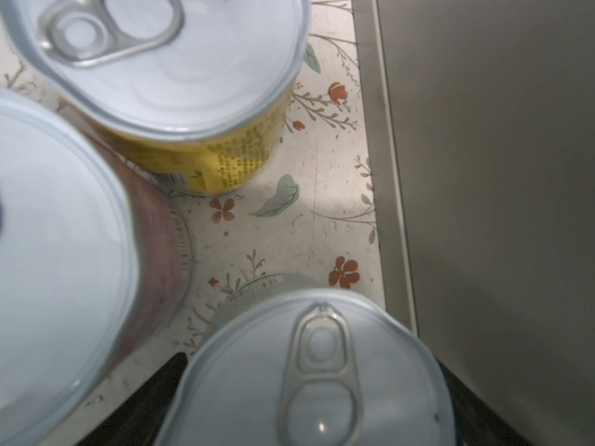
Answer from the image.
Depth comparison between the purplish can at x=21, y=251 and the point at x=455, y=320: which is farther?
The point at x=455, y=320.
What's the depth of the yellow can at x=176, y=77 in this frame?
6 cm.
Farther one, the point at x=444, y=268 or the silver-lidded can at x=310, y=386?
The point at x=444, y=268.
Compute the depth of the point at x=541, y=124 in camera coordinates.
6 cm.
